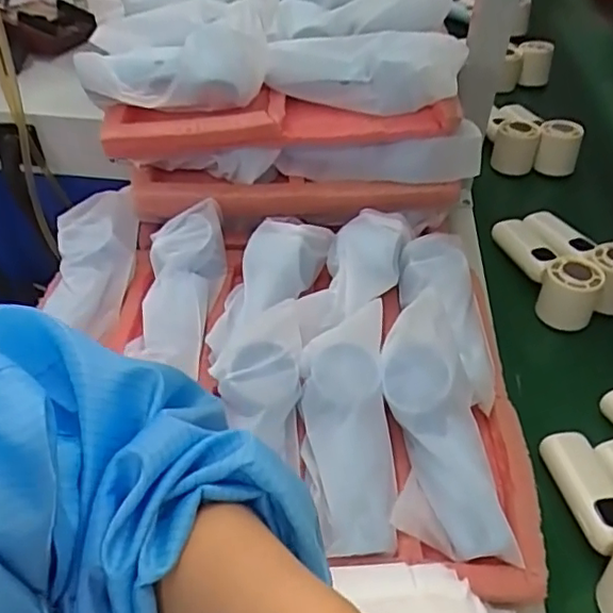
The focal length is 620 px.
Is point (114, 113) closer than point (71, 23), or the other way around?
point (114, 113)

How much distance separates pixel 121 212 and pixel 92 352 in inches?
12.80

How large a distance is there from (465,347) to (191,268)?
0.838 ft

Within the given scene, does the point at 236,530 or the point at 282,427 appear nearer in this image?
the point at 236,530

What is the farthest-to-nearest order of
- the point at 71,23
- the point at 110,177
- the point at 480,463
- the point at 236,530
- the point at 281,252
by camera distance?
1. the point at 71,23
2. the point at 110,177
3. the point at 281,252
4. the point at 480,463
5. the point at 236,530

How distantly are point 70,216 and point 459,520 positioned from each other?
46.0 centimetres

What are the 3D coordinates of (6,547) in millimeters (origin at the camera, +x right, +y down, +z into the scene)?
(-119, 96, 245)

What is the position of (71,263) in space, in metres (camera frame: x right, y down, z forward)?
(-0.221, -0.041, 0.581)

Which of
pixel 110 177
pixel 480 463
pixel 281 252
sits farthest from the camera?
pixel 110 177

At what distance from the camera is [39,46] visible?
99.0cm

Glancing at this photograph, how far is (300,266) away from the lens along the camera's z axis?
0.574 metres

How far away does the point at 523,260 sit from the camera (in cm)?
66.2

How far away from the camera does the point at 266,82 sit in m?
0.582

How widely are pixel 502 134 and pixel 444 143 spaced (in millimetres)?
254

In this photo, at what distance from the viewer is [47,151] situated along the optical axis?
92.1cm

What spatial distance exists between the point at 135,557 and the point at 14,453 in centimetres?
7.5

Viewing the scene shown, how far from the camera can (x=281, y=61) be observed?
22.55 inches

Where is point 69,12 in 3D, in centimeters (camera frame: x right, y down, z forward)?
(-40.8, -50.8, 106.4)

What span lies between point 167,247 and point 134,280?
0.258 feet

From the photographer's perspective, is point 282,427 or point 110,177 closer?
point 282,427

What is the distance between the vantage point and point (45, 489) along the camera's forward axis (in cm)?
25.0

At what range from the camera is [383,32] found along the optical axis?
57.7cm

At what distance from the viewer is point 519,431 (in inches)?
19.57
